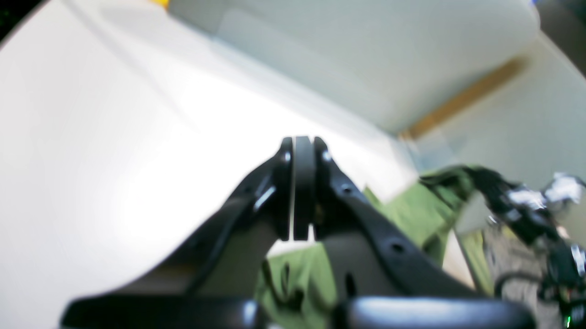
* **the surface at 286,100/the surface at 61,284 farther from lens:** the surface at 286,100
* **measured depth of the surface at 121,83:** 15.1 inches
* **closer to viewer the surface at 563,145 vs the surface at 93,204:** the surface at 93,204
* **sensor-to-surface at 94,75 distance:** 14.4 inches
* **the surface at 508,46 observed depth:** 23.2 inches
